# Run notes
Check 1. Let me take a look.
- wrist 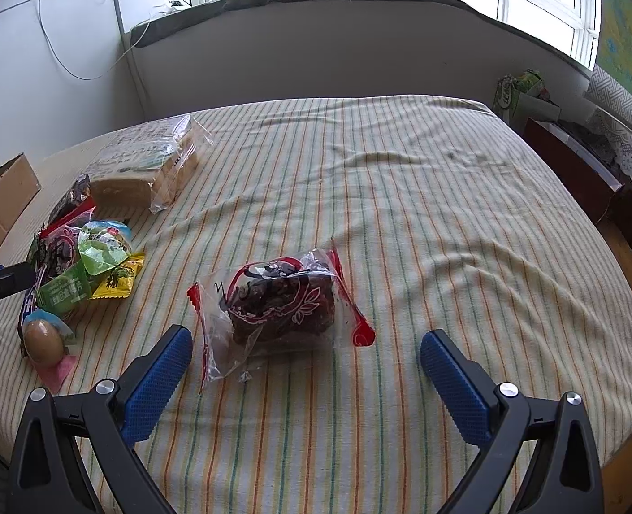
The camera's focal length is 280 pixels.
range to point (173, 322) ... 12.0 cm
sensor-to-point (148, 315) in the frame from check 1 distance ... 12.2 cm
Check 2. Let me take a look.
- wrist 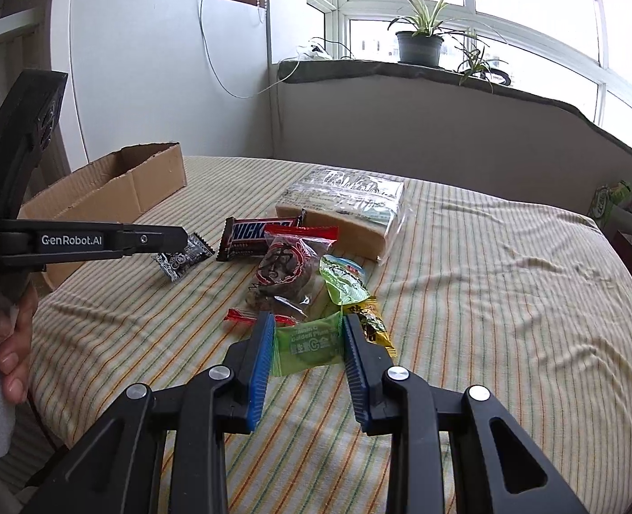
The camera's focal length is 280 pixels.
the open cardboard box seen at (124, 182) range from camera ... 24.0 cm
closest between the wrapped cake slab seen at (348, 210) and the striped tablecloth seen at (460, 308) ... the striped tablecloth
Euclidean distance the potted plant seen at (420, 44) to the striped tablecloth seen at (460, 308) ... 77.0 cm
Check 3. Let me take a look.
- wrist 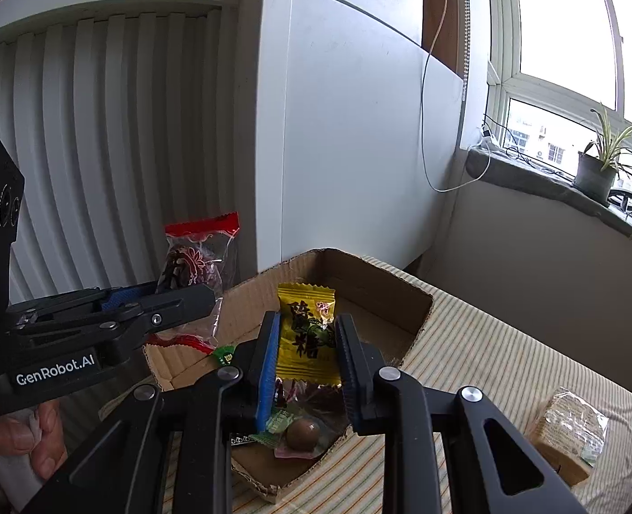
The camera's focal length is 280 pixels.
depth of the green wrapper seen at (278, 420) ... 19.7 cm
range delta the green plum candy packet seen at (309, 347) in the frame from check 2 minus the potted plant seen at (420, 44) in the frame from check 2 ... -45.3 cm
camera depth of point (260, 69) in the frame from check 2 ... 66.9 cm
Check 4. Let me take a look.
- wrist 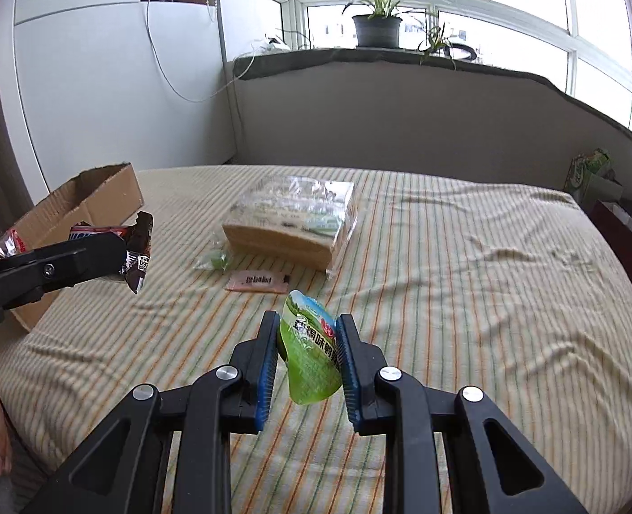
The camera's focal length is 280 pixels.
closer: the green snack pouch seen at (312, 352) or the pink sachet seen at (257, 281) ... the green snack pouch
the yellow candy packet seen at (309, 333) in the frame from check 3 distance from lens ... 10.8 cm
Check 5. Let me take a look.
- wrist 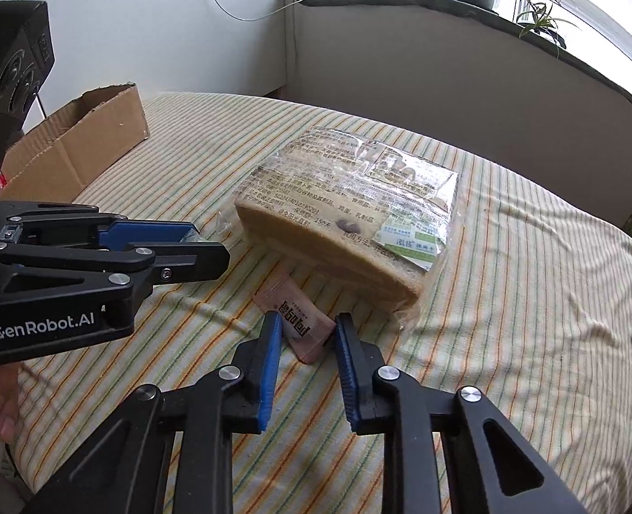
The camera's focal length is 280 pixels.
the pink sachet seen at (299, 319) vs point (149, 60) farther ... point (149, 60)
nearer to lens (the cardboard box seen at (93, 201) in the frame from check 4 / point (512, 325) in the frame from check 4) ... point (512, 325) in the frame from check 4
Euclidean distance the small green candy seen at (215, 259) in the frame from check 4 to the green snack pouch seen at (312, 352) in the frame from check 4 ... 16.2 cm
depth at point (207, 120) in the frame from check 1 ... 27.8 cm
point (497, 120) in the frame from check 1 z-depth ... 27.4 cm
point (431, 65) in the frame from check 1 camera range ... 55.5 cm
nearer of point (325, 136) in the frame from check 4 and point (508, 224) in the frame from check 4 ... point (508, 224) in the frame from check 4
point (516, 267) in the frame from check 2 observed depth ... 20.8 cm
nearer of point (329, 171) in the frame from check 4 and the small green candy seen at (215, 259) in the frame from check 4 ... the small green candy seen at (215, 259) in the frame from check 4
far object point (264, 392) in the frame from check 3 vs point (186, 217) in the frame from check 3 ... point (186, 217) in the frame from check 3
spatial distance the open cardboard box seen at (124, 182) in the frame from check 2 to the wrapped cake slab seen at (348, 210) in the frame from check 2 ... 23.9 cm
